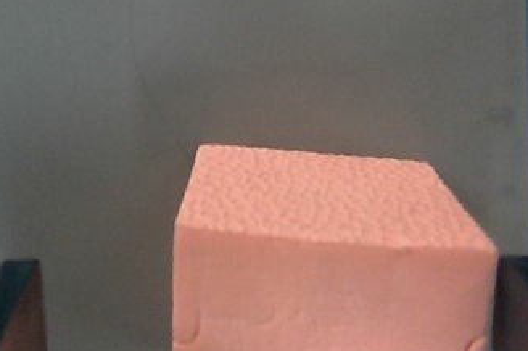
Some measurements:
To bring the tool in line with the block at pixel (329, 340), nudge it right.
